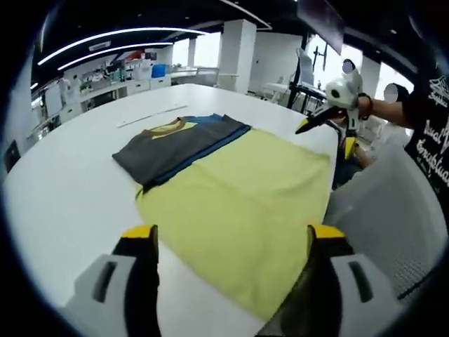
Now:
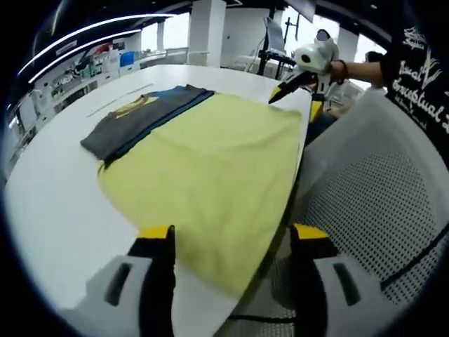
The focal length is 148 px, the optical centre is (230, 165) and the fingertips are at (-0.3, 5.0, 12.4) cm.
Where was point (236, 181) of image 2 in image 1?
[273, 225]
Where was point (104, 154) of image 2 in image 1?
[142, 177]
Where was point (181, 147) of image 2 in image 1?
[222, 185]
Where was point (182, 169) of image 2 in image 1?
[225, 209]
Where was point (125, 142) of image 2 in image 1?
[166, 170]
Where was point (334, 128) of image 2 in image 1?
[360, 178]
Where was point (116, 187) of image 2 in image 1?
[156, 216]
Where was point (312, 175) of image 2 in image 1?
[336, 216]
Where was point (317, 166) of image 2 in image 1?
[342, 209]
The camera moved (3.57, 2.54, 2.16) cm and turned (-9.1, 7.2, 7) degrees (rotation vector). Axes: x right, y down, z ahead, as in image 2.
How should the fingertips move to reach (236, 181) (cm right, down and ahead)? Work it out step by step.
Same point in image 1: (273, 225)
Lens distortion: too large to triangulate
Depth by eye ≈ 17.9 cm
Right of the camera = (x - centre x) × depth / focal length = (236 - 230) × 17.9 / 148 = 0.7 cm
Down from the camera = (y - centre y) × depth / focal length = (181 - 165) × 17.9 / 148 = 1.9 cm
Offset = (right, down, depth) - fingertips = (0.7, 1.9, 17.9) - (-0.3, 5.0, 12.4) = (1.0, -3.1, 5.5) cm
Between the fingers? no
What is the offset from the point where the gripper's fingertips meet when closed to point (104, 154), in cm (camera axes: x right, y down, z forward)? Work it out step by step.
Same point in image 1: (142, 177)
Lens distortion: too large to triangulate
Depth by eye ≈ 17.9 cm
Right of the camera ≈ -21.2 cm
Down from the camera ≈ -1.8 cm
Offset = (right, down, depth) - fingertips = (-21.2, -1.8, 17.9) - (-0.3, 5.0, 12.4) = (-20.9, -6.8, 5.5) cm
Between the fingers? no
